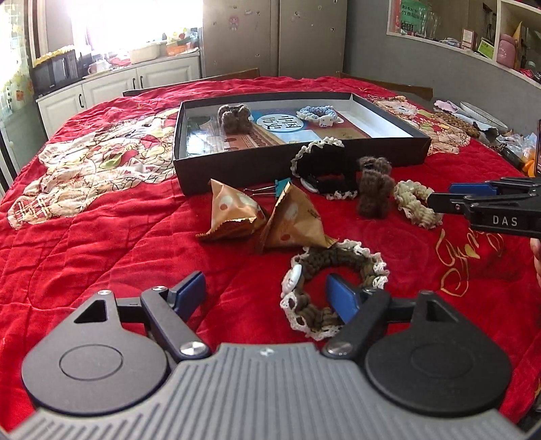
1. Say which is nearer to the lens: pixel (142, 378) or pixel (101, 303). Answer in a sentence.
Of the two, pixel (142, 378) and pixel (101, 303), the one nearest the camera is pixel (142, 378).
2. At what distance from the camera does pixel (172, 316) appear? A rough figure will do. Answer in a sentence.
Pixel (172, 316) has a depth from the camera of 78 millimeters.
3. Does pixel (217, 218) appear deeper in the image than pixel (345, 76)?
no
